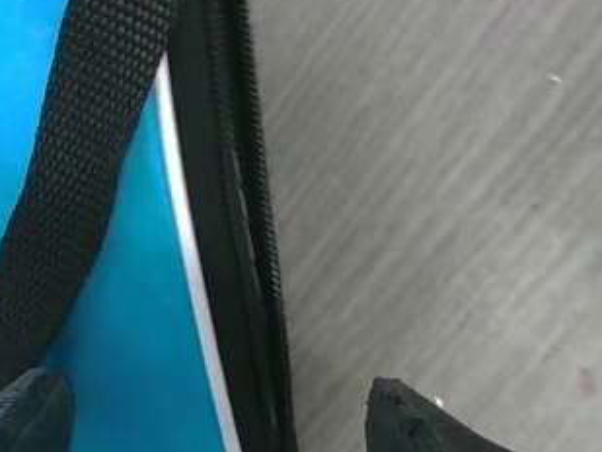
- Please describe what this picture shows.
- The picture shows a close-up of a blue item with black and white edging and a black woven strap, resting on a greyish wood-grain surface, with dark gripper tips visible at the bottom.
- Depth to point (470, 359), please.
- Roughly 17.8 centimetres from the viewpoint.
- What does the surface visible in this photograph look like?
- A greyish, wood-grain surface
- Kindly provide the distance between point (503, 402) and the black strap at (100, 86).
- 11.3 centimetres or so.
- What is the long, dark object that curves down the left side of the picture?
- A black woven strap
- What's the distance from my viewpoint to the black strap at (100, 86)?
- Depth: 13.8 centimetres.
